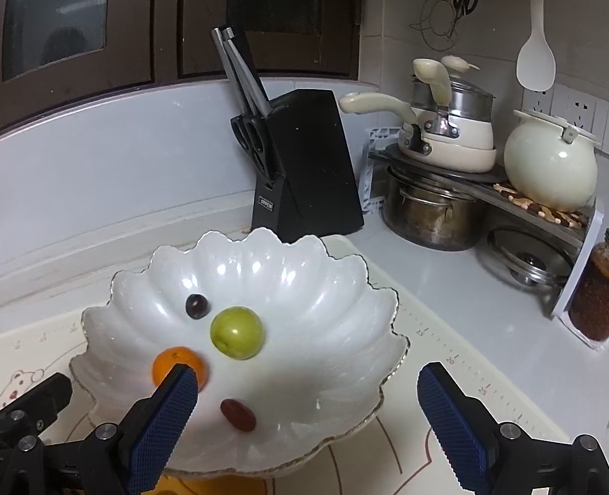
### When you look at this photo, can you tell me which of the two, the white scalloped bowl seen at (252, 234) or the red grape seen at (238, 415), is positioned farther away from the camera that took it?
The white scalloped bowl.

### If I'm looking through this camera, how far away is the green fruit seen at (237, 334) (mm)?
About 259 mm.

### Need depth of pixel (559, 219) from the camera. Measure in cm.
About 30.9 cm.

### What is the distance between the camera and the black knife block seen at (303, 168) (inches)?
About 16.2 in.

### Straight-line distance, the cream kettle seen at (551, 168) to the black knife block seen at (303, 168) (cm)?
About 34.5 cm.

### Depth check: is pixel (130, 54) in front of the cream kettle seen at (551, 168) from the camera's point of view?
No.

